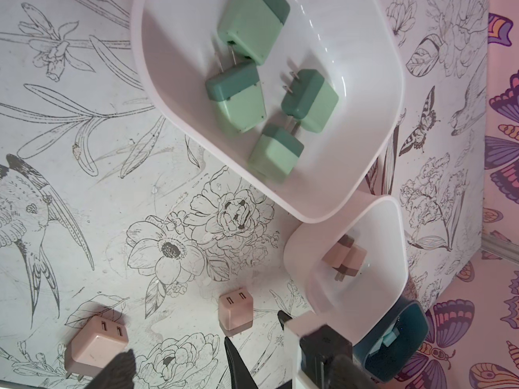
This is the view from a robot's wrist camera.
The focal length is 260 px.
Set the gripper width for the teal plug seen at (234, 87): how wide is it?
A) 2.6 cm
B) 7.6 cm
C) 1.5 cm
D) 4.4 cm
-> D
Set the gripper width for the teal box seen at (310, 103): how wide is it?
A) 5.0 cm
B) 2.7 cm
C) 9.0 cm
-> A
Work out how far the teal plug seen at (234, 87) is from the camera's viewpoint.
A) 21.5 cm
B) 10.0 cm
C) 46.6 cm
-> A
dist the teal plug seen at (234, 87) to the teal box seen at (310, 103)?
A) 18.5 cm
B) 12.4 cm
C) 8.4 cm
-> C
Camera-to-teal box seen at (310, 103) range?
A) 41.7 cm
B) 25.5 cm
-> B
